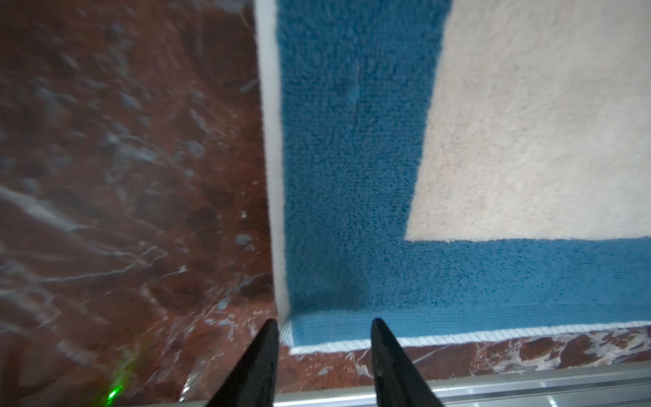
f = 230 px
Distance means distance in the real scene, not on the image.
The spot at column 200, row 28 lies at a distance from the spot at column 335, row 90 of about 0.043 m.
The scene depth at the spot at column 517, row 169 is 0.085 m.
Going straight from the spot at column 250, row 179 to the spot at column 126, row 309 covers 0.083 m.
Seen from the camera, the spot at column 126, row 309 lies at a depth of 0.103 m.
The estimated distance from the spot at column 517, row 169 to the spot at column 553, row 386 is 0.187 m.
